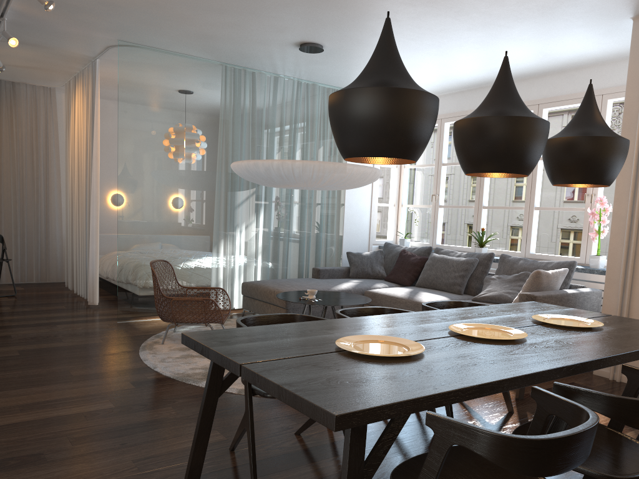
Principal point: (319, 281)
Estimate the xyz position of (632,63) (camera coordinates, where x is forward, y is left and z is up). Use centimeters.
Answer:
(421, -239, 166)

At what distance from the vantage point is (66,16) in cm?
474

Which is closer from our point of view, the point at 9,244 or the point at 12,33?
the point at 12,33

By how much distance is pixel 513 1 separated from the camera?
398cm

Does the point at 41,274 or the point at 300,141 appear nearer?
the point at 300,141

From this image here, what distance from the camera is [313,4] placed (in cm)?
422

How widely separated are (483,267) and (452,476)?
171 inches

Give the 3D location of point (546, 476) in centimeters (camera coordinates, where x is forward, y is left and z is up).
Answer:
(142, -58, -50)

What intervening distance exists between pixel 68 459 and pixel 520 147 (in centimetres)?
247

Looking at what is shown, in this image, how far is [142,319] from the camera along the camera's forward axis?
582 centimetres

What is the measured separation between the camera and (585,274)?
5216 mm

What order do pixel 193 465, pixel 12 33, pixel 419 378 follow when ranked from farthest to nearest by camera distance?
pixel 12 33, pixel 193 465, pixel 419 378

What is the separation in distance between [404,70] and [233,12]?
9.88ft

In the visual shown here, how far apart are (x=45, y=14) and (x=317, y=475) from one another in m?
4.50

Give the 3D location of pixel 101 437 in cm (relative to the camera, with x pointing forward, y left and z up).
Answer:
(286, 113, -81)

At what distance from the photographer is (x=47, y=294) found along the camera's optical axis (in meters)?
7.18

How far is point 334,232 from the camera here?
7.13 metres

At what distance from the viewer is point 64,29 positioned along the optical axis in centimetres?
511

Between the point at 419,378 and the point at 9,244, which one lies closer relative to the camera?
the point at 419,378

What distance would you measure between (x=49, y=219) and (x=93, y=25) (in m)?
3.71

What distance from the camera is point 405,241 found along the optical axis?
730cm

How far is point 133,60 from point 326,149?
2466mm

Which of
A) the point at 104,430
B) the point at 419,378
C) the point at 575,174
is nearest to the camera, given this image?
the point at 419,378
